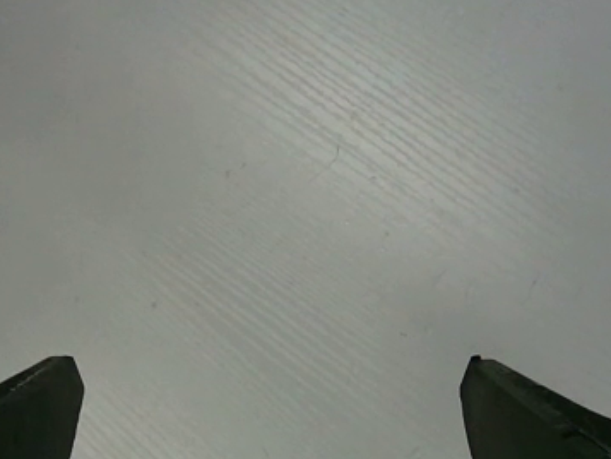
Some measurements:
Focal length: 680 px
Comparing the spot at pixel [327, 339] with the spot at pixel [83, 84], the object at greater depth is the spot at pixel [83, 84].
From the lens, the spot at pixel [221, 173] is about 11.9 inches away.
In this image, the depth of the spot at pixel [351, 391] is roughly 10.7 inches.
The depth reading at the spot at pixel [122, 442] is 11.3 inches.
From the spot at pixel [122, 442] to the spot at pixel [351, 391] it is 4.1 inches.
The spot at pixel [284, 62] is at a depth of 12.1 inches.
